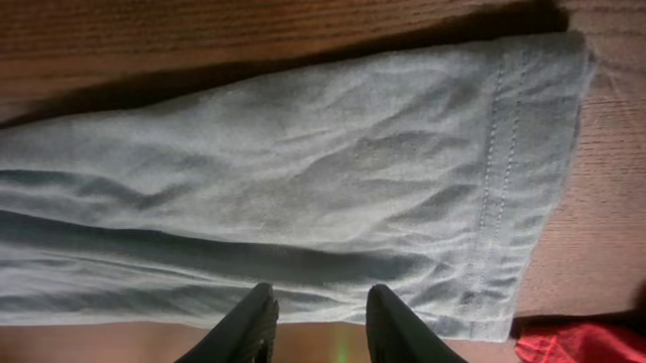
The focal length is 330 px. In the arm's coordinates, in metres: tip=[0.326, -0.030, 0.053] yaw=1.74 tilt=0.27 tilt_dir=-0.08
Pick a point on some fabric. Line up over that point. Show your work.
Fabric: at (328, 179)
Where the gripper would land: (329, 181)
Offset right in the image: about -0.001 m
Offset up in the image: about 0.000 m
Image right, in the arm's axes = (cos(yaw), sin(yaw)) = (cos(1.74), sin(1.74)) = (-0.168, 0.986)
Image up, in the arm's axes = (-sin(yaw), cos(yaw)) = (-0.986, -0.168)
Move = offset right * image right + offset up * image up = -0.001 * (-0.168, 0.986) + 0.000 * (-0.986, -0.168) = (0.000, -0.001) m
Goal = tip + move = (0.326, -0.030) + (0.000, -0.001) = (0.326, -0.031) m
Length of the move = sqrt(0.000^2 + (-0.001)^2) = 0.001 m
Lined up before the move (within 0.02 m)? 0.001 < 0.02, so yes
